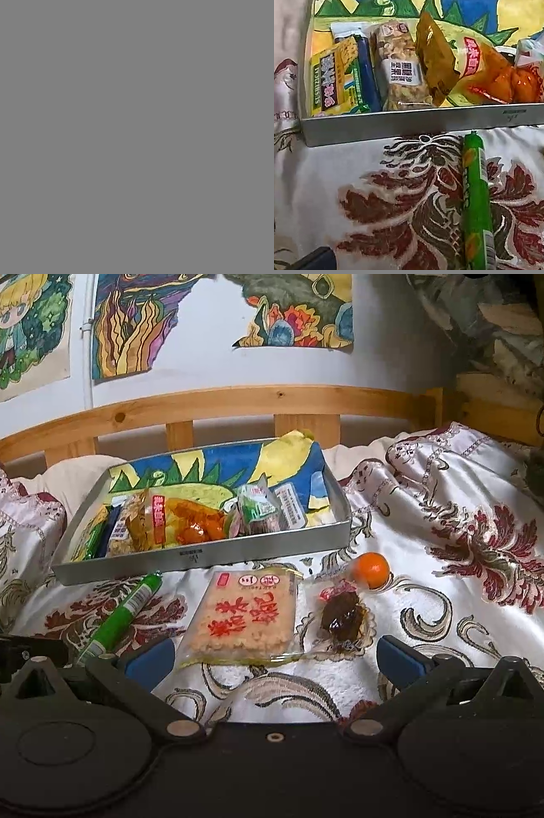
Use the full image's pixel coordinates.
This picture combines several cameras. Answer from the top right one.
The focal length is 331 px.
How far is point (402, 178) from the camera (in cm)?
23.7
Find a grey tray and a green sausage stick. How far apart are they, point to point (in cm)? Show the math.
Grey tray: at (466, 123), depth ≈ 28.8 cm
Green sausage stick: at (475, 208), depth ≈ 21.8 cm
Gap across the image ≈ 6.6 cm
Depth gap = 28.8 - 21.8 = 7.0 cm
Total distance = √(gap across the image² + depth gap²) = √(6.6² + 7.0²) = 9.6 cm
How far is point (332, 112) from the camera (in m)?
0.263
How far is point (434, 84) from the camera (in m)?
0.277
